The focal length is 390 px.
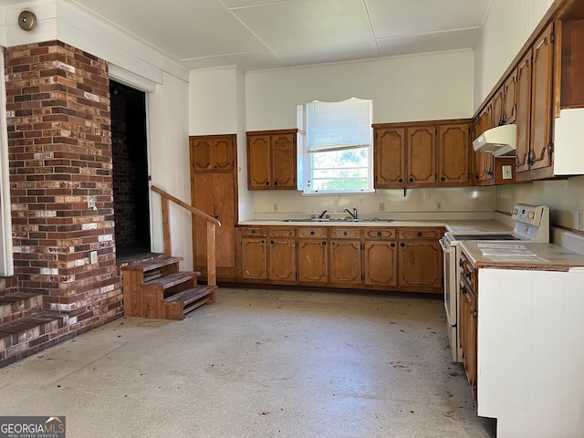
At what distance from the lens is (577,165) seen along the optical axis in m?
1.91

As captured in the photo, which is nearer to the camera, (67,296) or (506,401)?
(506,401)

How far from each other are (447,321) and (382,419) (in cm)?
164

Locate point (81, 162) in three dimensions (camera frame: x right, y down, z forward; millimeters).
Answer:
(-1906, -508, 3574)

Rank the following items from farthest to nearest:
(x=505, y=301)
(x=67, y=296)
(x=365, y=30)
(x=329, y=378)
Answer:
(x=365, y=30) > (x=67, y=296) > (x=329, y=378) > (x=505, y=301)

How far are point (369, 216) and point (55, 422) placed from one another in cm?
403

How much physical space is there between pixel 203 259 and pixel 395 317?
2.67 meters

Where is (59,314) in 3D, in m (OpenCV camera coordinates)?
(-2.02, 0.83, 3.44)

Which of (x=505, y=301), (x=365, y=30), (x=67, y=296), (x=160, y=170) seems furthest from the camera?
(x=160, y=170)

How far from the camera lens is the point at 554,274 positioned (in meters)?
1.89

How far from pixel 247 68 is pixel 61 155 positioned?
2.84 m

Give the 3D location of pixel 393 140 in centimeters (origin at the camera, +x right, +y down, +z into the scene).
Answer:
(127, -97, 491)

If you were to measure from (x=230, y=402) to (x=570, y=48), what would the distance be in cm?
261

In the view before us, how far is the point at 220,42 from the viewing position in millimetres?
4422

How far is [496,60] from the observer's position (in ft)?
11.0

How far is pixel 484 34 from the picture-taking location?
400 centimetres

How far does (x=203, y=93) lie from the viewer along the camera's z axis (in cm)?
534

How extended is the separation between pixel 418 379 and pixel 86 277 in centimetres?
295

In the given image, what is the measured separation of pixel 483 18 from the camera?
12.7 ft

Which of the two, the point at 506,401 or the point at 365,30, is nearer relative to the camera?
the point at 506,401

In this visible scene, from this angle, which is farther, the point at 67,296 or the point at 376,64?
the point at 376,64

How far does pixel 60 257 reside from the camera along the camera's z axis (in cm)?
345

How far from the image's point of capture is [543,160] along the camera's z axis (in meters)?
2.08
